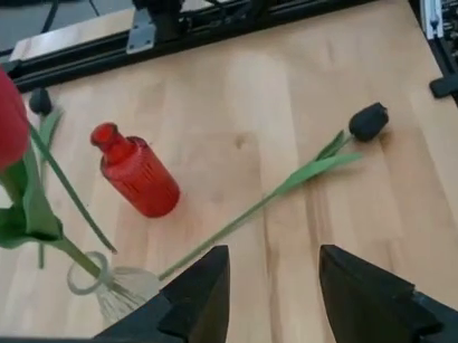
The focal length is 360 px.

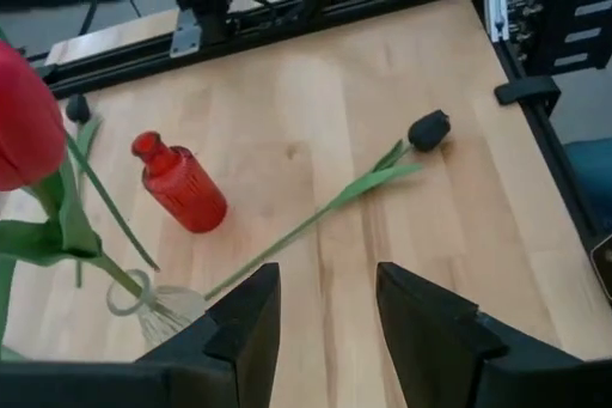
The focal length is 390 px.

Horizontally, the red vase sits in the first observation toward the left.
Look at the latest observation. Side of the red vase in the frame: left.
